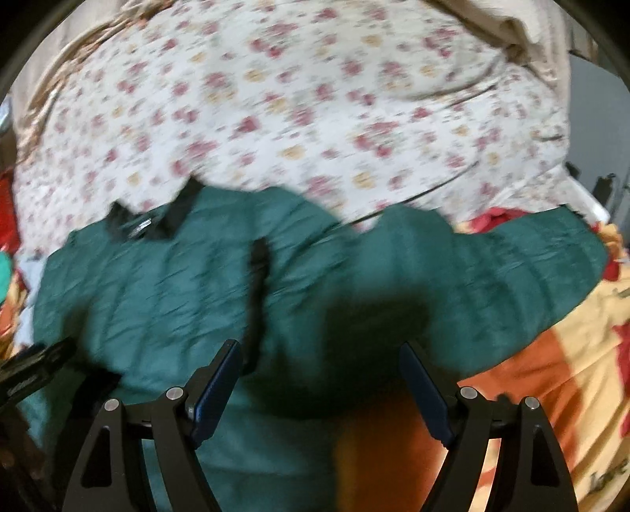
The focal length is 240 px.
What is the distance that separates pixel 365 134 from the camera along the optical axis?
0.925ft

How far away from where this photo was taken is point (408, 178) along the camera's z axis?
0.28 metres

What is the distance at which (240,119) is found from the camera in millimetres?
269

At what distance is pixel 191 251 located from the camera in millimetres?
209

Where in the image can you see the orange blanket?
[532, 374]

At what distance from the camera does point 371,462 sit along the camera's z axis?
13.1 cm

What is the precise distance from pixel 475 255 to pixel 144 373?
1.091 feet

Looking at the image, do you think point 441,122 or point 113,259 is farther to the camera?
point 441,122

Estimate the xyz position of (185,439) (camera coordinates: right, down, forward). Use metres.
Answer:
(-0.038, 0.046, 0.051)

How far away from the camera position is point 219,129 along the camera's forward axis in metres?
0.27

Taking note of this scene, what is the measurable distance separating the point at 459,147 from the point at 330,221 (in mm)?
237

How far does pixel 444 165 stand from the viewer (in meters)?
0.28

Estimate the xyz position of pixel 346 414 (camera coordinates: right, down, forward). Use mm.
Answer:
(21, 96, 152)

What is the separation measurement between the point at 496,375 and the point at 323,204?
0.29m

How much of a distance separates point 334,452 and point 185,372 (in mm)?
122

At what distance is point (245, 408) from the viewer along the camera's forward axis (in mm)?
149

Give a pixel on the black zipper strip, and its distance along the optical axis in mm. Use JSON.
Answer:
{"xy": [258, 284], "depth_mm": 186}

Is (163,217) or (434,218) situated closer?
(434,218)

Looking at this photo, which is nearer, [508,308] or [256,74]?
[508,308]
